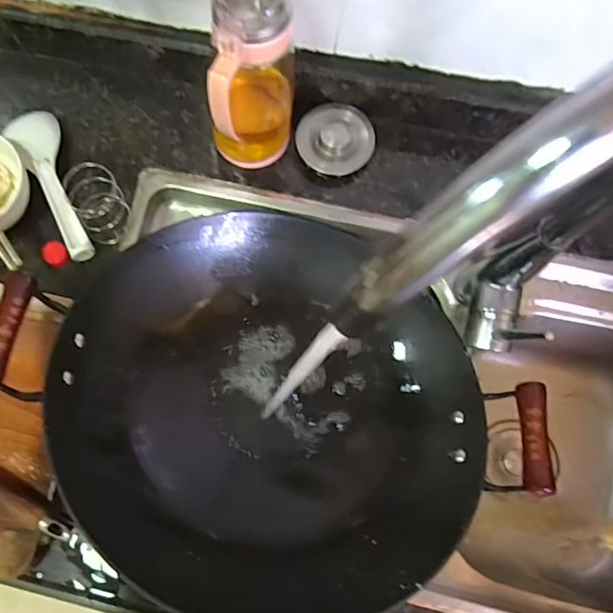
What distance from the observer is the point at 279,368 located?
0.580 meters

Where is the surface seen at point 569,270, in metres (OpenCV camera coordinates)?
(0.284, -0.032, 0.603)

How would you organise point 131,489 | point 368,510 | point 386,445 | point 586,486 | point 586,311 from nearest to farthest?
1. point 131,489
2. point 368,510
3. point 386,445
4. point 586,311
5. point 586,486

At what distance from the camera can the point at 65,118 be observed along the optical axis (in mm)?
576

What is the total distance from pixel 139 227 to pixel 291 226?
0.567 feet

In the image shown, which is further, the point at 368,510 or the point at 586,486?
the point at 586,486

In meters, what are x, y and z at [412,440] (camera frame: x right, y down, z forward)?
(0.113, 0.149, 0.535)

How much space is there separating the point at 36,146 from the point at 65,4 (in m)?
0.156

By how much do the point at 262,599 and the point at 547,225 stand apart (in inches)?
15.97

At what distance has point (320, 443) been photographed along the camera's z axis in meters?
0.550

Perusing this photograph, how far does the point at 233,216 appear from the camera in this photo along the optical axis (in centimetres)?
56.1

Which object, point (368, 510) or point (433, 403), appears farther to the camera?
point (433, 403)

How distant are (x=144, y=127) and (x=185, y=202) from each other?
0.102 m

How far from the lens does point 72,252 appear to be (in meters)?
0.505

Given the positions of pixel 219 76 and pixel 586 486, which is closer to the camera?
pixel 219 76

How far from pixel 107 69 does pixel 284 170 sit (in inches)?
9.63

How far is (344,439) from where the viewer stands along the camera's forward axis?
0.551 m

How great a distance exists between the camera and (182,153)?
1.904 feet

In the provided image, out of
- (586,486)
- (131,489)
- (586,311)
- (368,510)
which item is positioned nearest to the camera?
(131,489)

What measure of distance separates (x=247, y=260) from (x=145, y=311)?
13.5 centimetres

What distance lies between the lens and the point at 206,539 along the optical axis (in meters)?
0.423

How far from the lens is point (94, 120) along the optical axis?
58.3 centimetres

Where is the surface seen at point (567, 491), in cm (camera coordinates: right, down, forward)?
(35.4, 26.0, 69.8)
